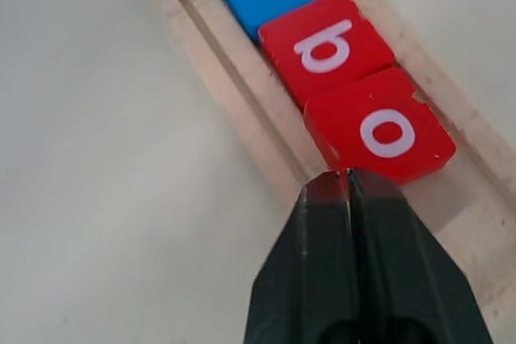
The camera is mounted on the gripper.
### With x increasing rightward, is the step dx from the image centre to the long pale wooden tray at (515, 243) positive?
yes

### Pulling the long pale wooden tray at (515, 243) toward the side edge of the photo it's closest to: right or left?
right

